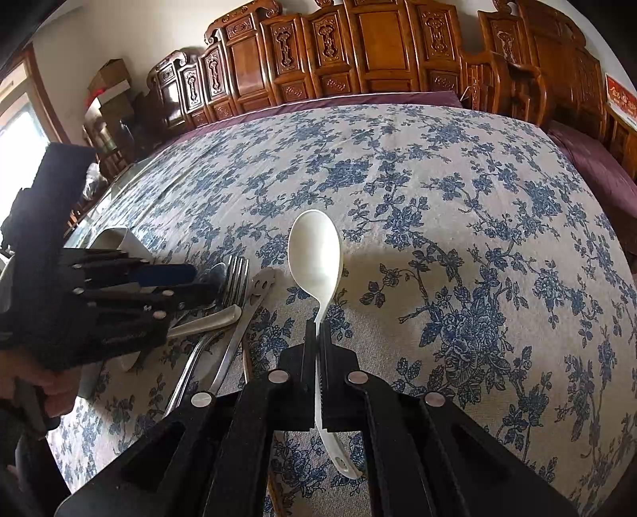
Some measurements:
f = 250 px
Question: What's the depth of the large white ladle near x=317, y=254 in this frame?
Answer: About 6.3 in

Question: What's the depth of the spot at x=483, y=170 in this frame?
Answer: About 8.5 in

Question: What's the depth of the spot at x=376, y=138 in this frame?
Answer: About 11.9 in

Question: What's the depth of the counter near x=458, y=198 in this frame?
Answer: About 7.7 in

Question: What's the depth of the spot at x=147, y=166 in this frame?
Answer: About 24.2 in

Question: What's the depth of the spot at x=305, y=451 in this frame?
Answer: About 4.3 in

